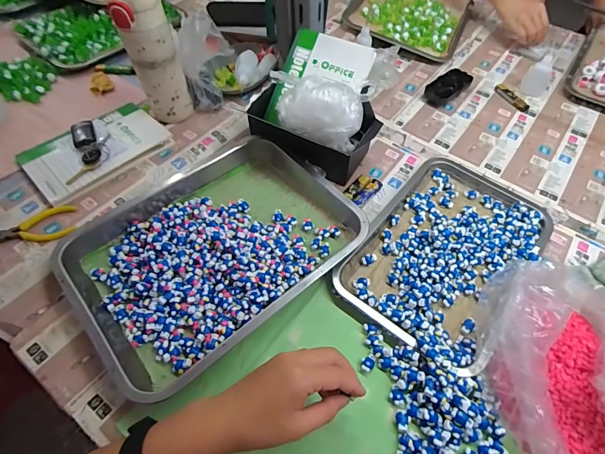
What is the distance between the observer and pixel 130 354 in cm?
43.1

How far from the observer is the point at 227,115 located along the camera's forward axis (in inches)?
25.95

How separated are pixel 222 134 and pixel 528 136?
21.91 inches

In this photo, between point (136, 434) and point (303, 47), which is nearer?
point (136, 434)

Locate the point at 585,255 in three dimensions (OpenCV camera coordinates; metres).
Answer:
(0.408, 0.041, 0.495)

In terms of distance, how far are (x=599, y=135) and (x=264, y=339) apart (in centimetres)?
70.8

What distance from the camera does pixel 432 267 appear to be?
46.3cm

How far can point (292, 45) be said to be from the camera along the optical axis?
0.608 meters

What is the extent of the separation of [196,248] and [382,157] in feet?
1.128

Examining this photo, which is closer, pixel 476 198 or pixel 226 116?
pixel 476 198

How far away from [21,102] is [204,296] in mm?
588

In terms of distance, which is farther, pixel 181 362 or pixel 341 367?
pixel 181 362

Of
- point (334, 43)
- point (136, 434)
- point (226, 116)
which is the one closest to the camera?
point (136, 434)

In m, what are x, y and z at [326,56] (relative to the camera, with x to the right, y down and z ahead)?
(0.040, -0.278, 0.582)

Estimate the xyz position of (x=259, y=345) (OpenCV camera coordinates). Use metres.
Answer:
(-0.052, 0.143, 0.432)

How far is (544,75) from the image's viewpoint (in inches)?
27.29

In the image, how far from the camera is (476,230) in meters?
0.506

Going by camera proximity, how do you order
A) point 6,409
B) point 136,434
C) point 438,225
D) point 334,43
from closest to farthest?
point 136,434
point 438,225
point 334,43
point 6,409

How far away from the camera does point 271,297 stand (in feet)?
1.439

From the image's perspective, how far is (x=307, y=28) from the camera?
0.601 m

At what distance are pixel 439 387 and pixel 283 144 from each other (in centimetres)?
39.9

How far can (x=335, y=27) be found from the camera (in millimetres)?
828

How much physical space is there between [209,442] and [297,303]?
7.88 inches
